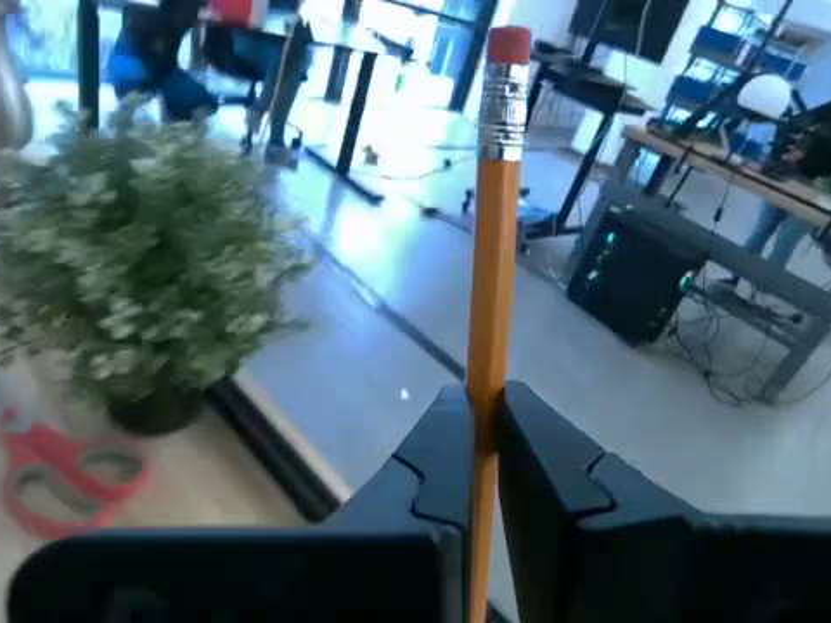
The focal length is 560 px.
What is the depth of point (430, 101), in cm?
443.2
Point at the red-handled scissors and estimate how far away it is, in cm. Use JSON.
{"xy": [90, 475], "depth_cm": 35.8}
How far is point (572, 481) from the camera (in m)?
0.067
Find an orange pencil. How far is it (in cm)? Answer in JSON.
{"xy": [509, 40], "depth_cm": 9.0}
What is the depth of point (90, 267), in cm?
27.4
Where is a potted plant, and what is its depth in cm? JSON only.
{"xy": [144, 256], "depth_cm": 29.4}
